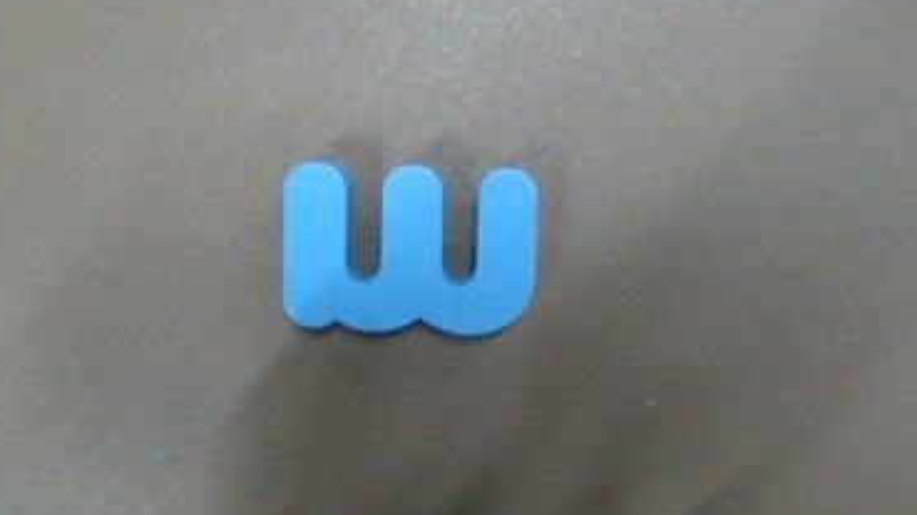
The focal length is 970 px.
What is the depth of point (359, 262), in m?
0.144
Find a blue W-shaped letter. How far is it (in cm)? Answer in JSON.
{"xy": [413, 289], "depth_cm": 13.8}
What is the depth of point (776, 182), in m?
0.141
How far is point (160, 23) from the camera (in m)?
0.140
